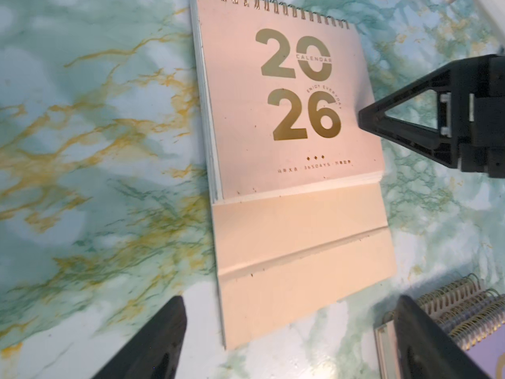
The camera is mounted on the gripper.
**Question:** Sweeping your gaze up the frame from its lower edge, which would you notice first, the calendar itself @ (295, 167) or the spiral binding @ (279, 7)?
**Answer:** The calendar itself

**Question:** Turn the image upside down: which of the calendar itself or the spiral binding would now appear higher?
**Answer:** The calendar itself

